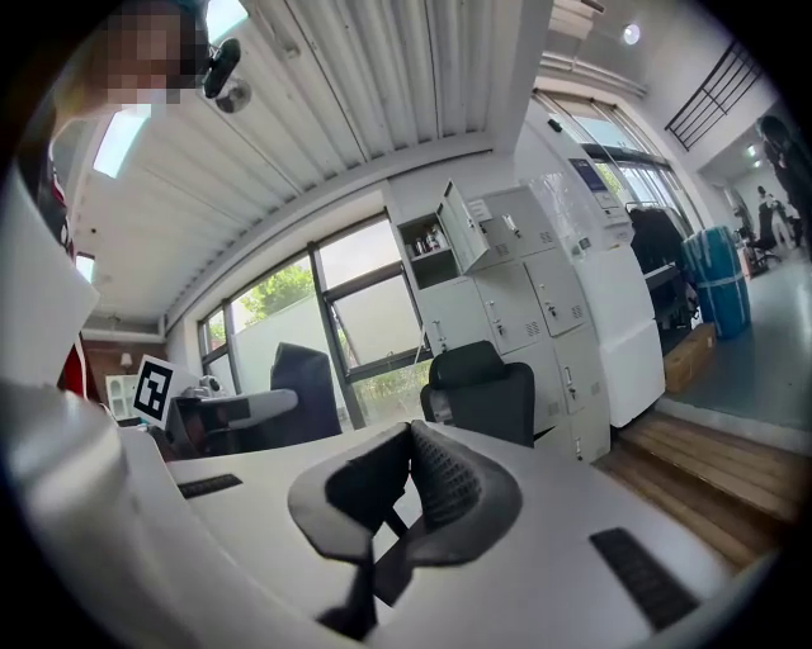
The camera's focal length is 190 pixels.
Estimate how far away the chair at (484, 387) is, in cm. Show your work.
Actual size ≈ 46.9 cm
Endpoints: (429, 373), (534, 401)
Size in the image = √((534 - 429)² + (401 - 373)²) = 109 px
Depth = focal length × actual size / size in the image = 190 × 46.9 / 109 = 81.8 cm
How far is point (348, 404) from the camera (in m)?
1.736
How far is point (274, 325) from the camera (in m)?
2.011
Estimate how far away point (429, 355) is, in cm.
171.3
